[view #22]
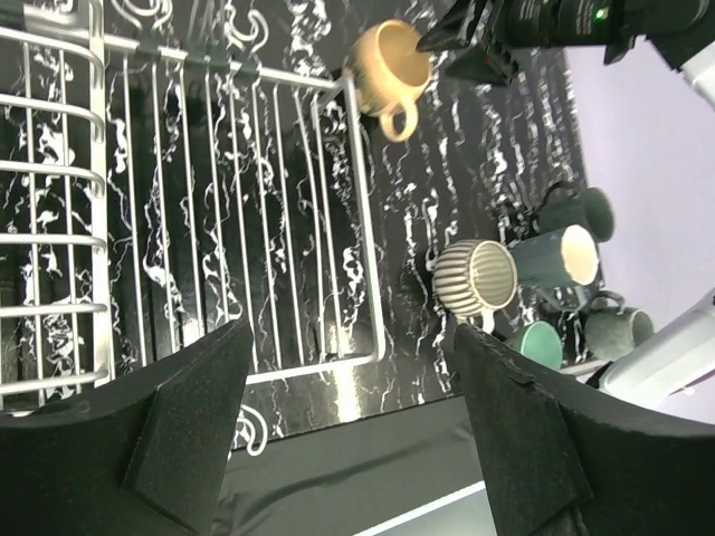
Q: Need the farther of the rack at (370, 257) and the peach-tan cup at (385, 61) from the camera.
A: the peach-tan cup
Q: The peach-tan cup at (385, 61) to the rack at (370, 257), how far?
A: 0.271 m
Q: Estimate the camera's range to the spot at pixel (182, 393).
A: 0.090 m
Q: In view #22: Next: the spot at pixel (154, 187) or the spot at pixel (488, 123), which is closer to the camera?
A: the spot at pixel (154, 187)
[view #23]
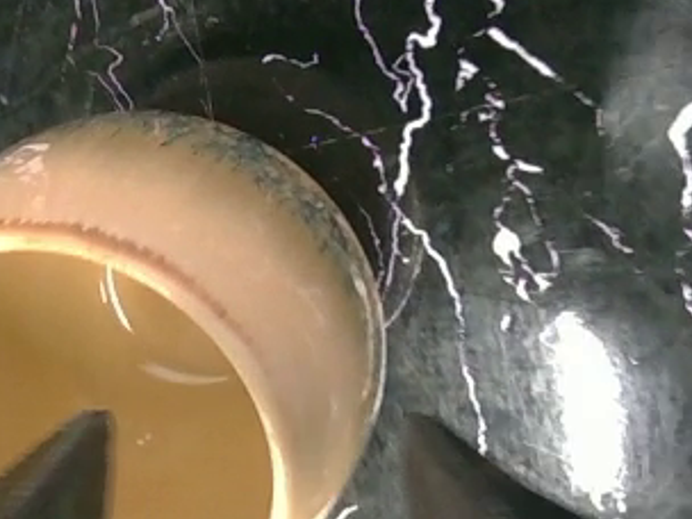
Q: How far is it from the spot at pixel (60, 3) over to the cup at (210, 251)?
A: 0.107 m
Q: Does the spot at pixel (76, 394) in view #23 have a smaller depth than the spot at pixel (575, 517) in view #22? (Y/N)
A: N
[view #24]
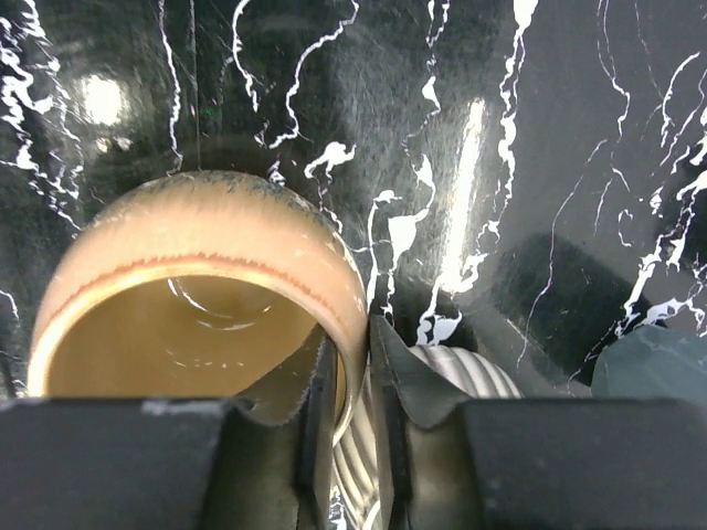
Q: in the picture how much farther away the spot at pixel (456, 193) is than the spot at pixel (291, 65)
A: 0.035 m
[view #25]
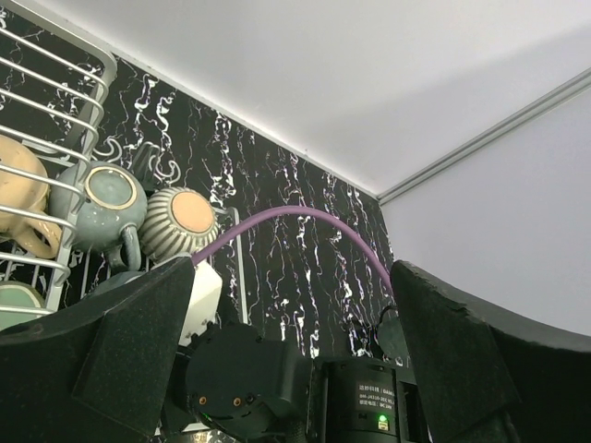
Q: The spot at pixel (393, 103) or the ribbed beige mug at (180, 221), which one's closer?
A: the ribbed beige mug at (180, 221)
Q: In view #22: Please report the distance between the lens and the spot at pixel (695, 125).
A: 0.740 m
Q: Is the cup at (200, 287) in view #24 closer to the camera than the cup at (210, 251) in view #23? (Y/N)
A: N
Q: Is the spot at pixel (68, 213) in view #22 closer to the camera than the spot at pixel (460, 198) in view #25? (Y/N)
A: Y
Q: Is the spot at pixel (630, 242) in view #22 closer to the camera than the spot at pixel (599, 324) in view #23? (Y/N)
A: N
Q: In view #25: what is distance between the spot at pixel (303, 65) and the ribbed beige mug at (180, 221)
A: 0.485 m
